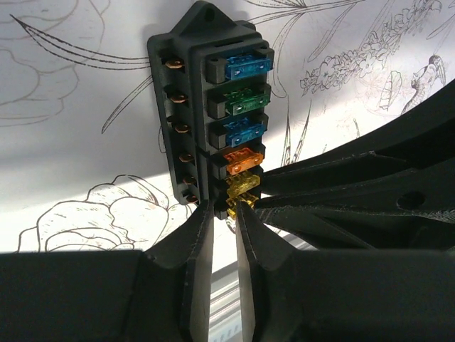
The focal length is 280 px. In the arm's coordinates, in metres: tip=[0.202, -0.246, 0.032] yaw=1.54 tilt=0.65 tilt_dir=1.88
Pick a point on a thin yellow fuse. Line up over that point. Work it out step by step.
Thin yellow fuse: at (242, 182)
Where the gripper would land: (216, 205)
Error right in the image ≈ 0.014 m
Error up in the image ≈ 0.013 m
Image right, in the arm's axes = (cos(yaw), sin(yaw)) = (cos(1.54), sin(1.54)) = (0.031, 1.000)
Image up, in the arm's axes = (-sin(yaw), cos(yaw)) = (-1.000, 0.031)
Move = error right · image right + error up · image up = 0.014 · (0.031, 1.000) + 0.013 · (-1.000, 0.031) = (-0.013, 0.014) m
Target = tip + move = (0.202, -0.246) + (-0.013, 0.014) = (0.189, -0.232) m
Length of the move = √((-0.013)² + 0.014²) = 0.019 m
Lined up before moving (within 0.02 m)? 0.019 < 0.02, so yes
